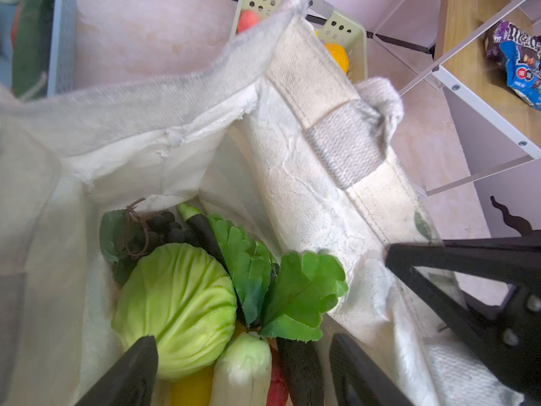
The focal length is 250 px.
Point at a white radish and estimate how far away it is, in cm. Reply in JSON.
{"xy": [240, 381], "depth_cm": 19.1}
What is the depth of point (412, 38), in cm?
59.3
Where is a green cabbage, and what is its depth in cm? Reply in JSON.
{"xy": [175, 309], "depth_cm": 17.9}
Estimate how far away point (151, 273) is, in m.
0.192
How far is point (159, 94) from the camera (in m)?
0.085
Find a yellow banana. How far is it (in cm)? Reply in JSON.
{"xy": [190, 404], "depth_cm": 21.0}
